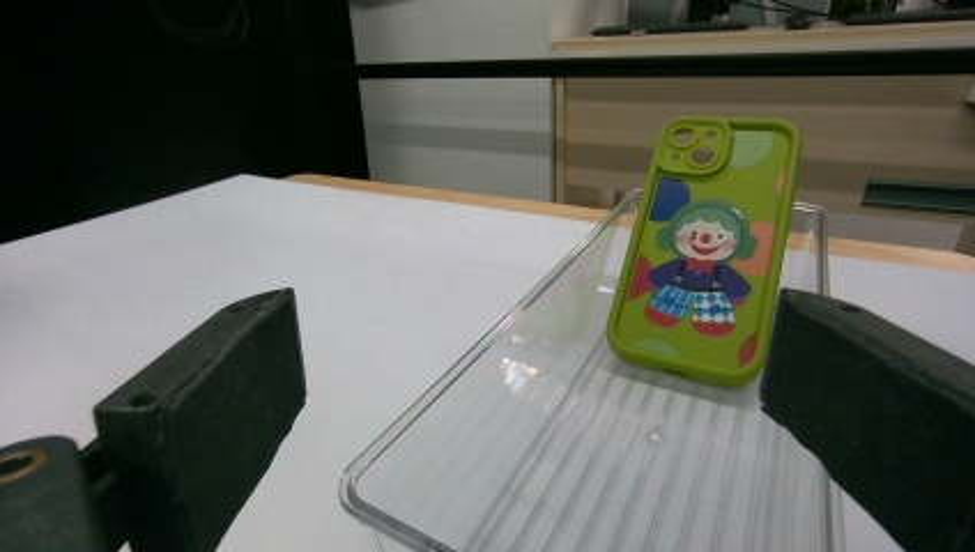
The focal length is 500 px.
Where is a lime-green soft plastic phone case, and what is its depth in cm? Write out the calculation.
Location: (693, 313)
Opposite edges: (634, 229), (780, 259)
Size in pixels = √((780 − 634)² + (259 − 229)²) = 149 px
True size ≈ 7.3 cm
Depth = focal length × true size ÷ size in pixels = 500 × 7.3 ÷ 149 = 24.5 cm
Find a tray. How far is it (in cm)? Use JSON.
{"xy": [559, 451], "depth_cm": 21.3}
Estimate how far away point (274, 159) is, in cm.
164.4
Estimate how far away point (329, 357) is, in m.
0.287
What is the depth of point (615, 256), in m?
0.311
